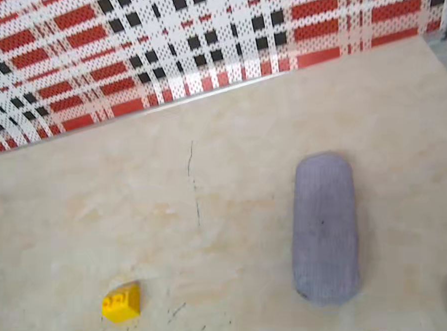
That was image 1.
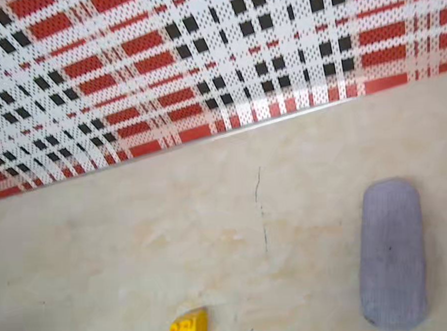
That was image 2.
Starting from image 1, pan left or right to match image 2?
Left.

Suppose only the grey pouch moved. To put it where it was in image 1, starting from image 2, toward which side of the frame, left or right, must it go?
Left.

